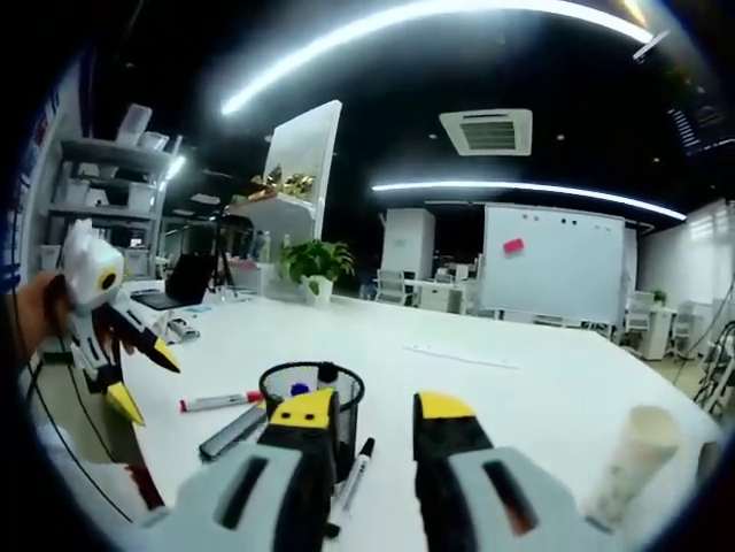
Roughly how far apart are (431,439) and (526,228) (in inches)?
53.80

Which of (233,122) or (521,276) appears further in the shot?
(233,122)

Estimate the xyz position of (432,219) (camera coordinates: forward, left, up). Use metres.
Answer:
(6.082, -1.405, 1.489)

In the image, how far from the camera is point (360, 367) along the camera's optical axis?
1.468 ft

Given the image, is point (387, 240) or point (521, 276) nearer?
point (521, 276)

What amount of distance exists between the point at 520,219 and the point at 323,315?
1.130 meters

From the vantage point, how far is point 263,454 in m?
0.047

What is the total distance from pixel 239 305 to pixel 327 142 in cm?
112.1

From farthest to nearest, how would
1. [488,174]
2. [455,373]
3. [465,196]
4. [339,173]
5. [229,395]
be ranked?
[465,196] → [339,173] → [488,174] → [455,373] → [229,395]

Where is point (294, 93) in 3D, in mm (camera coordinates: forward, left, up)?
(1921, 895, 1946)

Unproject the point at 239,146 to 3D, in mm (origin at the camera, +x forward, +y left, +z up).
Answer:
(2923, 2172, 2025)

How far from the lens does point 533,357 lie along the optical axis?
518mm

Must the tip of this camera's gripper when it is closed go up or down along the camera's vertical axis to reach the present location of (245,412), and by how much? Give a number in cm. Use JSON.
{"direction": "down", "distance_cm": 11.8}

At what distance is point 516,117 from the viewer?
1668mm

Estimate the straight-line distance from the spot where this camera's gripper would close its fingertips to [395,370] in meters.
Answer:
0.341

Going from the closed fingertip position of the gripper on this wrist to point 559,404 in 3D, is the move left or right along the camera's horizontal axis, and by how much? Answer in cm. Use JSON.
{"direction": "right", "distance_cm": 28.9}

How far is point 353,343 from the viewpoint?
1.971ft

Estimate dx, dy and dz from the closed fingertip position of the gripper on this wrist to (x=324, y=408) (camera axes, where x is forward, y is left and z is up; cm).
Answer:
(-4.8, 3.2, 0.6)

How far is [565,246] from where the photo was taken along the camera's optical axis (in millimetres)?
1008

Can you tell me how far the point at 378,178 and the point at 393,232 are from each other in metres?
2.175

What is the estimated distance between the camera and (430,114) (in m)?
2.162

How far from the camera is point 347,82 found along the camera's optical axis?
5.848 feet

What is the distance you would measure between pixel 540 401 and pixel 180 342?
2.343 feet

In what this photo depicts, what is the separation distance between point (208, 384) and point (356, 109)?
9.265ft

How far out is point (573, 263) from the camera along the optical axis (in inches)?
38.65

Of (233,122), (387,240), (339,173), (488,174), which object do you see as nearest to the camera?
(233,122)

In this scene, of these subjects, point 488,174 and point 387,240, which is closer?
point 488,174
